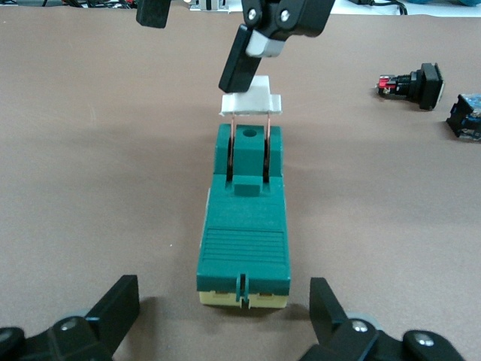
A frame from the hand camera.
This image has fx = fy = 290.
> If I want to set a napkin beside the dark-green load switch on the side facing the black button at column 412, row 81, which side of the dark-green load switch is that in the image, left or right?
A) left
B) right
B) right
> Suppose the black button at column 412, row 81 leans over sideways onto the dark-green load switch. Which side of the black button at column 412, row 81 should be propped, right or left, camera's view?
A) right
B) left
B) left
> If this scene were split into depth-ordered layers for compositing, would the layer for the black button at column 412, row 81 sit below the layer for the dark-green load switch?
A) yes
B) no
A) yes
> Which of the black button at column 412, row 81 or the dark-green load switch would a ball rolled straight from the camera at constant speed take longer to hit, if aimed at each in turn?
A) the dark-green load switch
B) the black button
B) the black button
